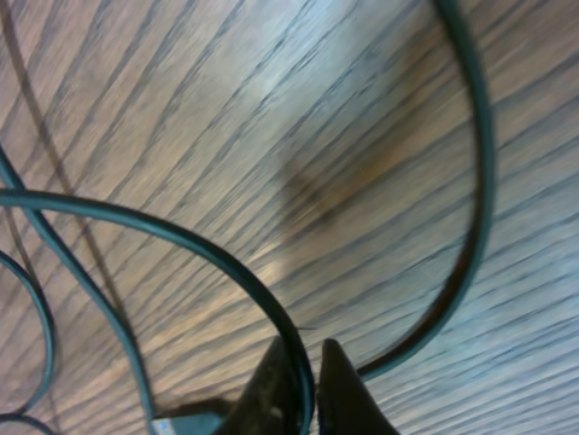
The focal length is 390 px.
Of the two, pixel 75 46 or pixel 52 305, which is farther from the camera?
pixel 52 305

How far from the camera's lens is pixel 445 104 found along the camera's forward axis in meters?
0.094

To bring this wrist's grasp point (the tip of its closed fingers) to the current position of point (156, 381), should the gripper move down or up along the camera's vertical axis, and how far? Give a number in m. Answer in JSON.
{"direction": "down", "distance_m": 0.036}

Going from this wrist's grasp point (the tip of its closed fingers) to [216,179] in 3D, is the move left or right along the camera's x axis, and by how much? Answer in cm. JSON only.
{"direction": "left", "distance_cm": 2.8}

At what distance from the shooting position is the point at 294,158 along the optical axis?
0.111 meters

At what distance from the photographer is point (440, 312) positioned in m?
0.119

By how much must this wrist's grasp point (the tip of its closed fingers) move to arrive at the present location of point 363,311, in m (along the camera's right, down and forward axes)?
(0.018, -0.004, 0.032)

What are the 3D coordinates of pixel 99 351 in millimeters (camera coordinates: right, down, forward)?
(-82, 58, 174)

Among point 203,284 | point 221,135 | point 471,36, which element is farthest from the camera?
point 203,284

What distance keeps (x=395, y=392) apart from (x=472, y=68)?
11.0 cm

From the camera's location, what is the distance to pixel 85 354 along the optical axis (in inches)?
7.02

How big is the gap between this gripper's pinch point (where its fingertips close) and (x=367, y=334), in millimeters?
41

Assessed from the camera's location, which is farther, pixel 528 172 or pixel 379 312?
pixel 379 312

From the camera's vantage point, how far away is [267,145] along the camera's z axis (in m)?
0.112

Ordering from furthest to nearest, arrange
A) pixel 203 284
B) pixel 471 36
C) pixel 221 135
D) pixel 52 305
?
pixel 52 305 → pixel 203 284 → pixel 221 135 → pixel 471 36

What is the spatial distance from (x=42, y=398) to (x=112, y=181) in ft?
0.462

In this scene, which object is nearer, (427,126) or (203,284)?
(427,126)

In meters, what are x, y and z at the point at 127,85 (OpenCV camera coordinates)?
(-0.047, -0.038, 0.116)

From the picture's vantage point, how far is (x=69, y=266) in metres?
0.153

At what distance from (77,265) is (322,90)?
0.115 m

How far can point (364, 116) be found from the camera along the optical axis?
101 millimetres

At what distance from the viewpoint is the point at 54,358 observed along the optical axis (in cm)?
18.6

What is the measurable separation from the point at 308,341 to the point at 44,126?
11.3 cm

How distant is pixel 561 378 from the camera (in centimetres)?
11.7

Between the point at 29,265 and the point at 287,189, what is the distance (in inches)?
4.57

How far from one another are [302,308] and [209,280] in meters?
0.034

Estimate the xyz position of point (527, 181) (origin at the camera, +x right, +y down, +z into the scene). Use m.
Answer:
(0.061, -0.009, 0.096)
